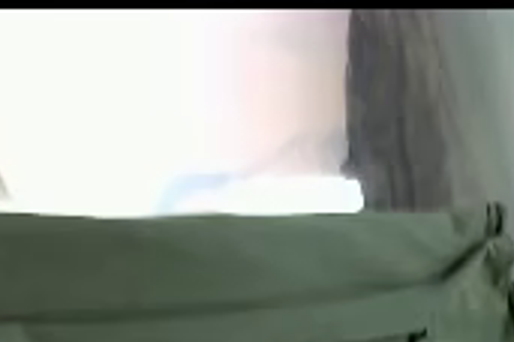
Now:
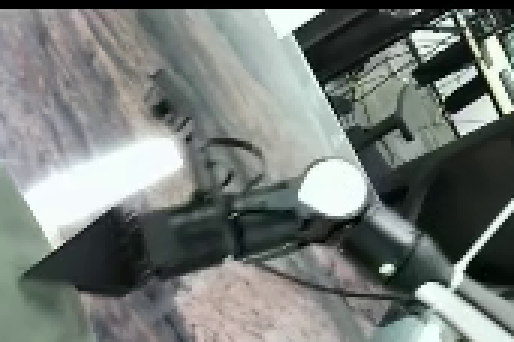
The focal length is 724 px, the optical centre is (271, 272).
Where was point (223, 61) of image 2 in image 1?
out of view
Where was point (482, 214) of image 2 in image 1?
out of view
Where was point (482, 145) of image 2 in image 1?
out of view
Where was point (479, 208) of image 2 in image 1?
out of view
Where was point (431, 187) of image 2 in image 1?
out of view
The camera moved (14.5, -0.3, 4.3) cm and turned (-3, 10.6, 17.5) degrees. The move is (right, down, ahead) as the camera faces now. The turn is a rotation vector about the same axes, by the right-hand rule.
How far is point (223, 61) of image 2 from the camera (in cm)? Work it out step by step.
Same point in image 1: out of view, so can't triangulate
Estimated depth ≈ 92.3 cm
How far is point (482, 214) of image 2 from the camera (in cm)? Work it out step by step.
Same point in image 1: out of view, so can't triangulate
Estimated depth ≈ 173.4 cm
